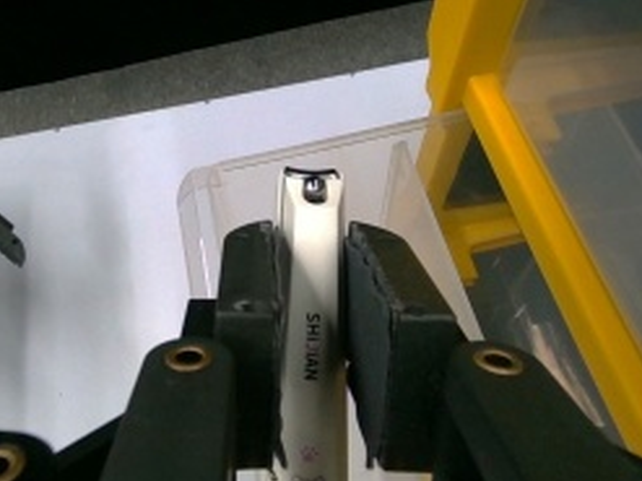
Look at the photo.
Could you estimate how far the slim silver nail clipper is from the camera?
About 9.0 centimetres from the camera.
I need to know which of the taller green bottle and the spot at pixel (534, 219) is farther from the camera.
No taller green bottle in view, so I can't say.
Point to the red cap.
I can't spot any red cap.
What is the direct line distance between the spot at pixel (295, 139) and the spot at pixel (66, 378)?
Estimated: 24.4 centimetres.
